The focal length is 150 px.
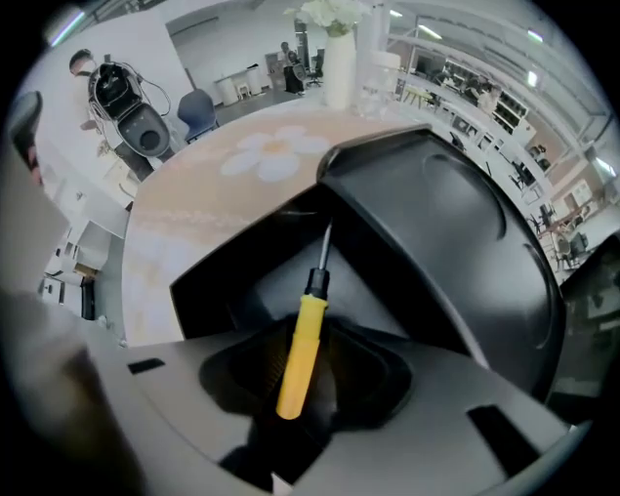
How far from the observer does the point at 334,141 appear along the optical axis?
223 millimetres

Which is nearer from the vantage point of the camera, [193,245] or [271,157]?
[193,245]

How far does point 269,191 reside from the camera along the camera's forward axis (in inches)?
7.19

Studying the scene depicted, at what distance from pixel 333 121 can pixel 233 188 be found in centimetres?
25.4

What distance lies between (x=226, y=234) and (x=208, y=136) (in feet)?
1.187

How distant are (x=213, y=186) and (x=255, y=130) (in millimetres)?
183

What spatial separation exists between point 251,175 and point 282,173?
0.049 metres

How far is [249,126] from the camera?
0.284m

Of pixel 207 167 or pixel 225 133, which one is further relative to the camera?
pixel 225 133

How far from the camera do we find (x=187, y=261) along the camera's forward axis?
0.500 ft

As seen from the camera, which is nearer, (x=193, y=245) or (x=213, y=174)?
(x=193, y=245)

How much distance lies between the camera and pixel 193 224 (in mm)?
175

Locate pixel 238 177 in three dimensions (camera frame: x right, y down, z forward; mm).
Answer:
(-110, -109, 203)

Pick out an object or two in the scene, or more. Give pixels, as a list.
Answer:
- black box (436, 214)

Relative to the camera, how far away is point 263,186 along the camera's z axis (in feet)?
0.616

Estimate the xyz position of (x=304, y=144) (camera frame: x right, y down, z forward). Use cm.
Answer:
(-1.0, -17.6, 22.3)

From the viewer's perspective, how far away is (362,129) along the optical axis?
0.240 metres

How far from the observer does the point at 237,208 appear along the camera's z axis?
0.177 metres
